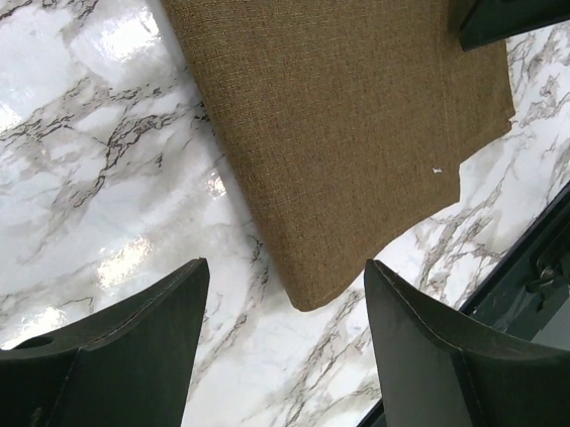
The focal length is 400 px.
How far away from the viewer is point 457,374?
2.36 inches

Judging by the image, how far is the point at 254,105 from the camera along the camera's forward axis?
0.220 meters

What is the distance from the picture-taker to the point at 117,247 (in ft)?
0.716

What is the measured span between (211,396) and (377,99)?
23.4 centimetres

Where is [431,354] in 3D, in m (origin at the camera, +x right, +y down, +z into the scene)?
(0.028, 0.027, 0.073)

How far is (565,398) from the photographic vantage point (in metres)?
0.040

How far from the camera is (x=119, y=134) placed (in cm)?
20.8

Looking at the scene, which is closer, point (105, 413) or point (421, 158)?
point (105, 413)

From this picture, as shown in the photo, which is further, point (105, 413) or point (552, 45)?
point (552, 45)

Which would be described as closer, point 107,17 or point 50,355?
point 50,355

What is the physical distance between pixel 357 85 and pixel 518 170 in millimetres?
227

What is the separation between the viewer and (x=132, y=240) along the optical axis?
8.71 inches

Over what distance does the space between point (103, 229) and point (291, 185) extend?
0.107 m

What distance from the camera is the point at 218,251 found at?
24.7 centimetres

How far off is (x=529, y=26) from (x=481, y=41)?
0.030m

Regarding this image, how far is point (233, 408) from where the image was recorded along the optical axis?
0.915ft

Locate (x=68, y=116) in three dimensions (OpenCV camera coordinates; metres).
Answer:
(-0.105, -0.047, 0.195)

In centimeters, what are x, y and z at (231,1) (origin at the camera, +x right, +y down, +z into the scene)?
(-2.7, -10.8, 20.3)

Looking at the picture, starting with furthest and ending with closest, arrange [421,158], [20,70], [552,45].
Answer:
[552,45] > [421,158] > [20,70]

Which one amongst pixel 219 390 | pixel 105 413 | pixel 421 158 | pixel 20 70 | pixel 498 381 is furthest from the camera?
pixel 421 158

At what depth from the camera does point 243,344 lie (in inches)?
10.64

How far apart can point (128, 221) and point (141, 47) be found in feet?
0.298

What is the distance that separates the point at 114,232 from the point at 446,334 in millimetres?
186
